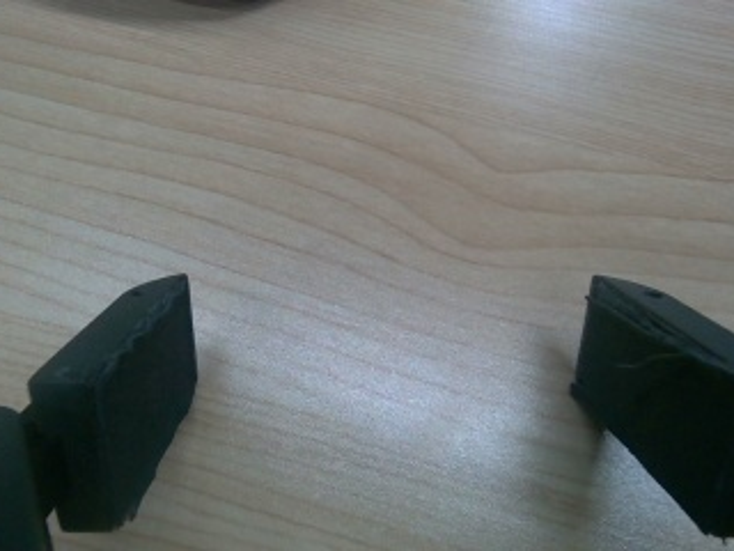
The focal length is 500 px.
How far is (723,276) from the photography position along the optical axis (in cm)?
11.9

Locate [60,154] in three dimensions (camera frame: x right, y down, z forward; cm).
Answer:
(-8.2, -3.2, 12.9)

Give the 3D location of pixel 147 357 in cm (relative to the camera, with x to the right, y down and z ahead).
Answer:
(-3.1, 1.2, 6.9)

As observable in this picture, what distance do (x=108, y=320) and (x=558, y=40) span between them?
0.152 meters

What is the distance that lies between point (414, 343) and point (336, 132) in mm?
63

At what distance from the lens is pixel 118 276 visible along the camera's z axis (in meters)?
0.112

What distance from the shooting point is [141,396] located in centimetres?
6.8

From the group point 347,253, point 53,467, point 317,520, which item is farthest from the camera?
point 347,253

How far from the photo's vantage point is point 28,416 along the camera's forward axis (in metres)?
0.060

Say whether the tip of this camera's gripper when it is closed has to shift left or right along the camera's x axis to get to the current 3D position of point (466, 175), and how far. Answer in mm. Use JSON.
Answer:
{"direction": "right", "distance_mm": 22}

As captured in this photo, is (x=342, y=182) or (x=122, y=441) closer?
(x=122, y=441)

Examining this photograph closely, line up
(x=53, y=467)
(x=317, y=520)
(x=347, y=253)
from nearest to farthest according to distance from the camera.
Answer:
(x=53, y=467)
(x=317, y=520)
(x=347, y=253)

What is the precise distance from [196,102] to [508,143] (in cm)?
8.8

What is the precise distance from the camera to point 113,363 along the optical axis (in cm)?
6.1

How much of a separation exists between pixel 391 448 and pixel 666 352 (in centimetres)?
5.2

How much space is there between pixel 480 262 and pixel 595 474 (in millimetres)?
49

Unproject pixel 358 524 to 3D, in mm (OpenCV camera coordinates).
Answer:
(-2, 46, 92)

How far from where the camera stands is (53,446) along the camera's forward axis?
0.192ft

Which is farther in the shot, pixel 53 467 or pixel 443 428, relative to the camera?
pixel 443 428

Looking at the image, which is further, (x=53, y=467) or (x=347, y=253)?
(x=347, y=253)

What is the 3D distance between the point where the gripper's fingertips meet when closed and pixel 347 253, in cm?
1.5

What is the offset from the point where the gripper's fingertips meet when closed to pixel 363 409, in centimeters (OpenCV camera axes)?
(-0.4, 2.1, -1.1)

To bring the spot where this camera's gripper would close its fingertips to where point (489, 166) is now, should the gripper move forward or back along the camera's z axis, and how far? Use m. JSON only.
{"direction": "forward", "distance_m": 0.019}

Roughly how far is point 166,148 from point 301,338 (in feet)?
0.217

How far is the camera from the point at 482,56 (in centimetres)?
15.2

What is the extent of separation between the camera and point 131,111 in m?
0.137

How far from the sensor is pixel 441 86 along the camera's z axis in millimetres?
145
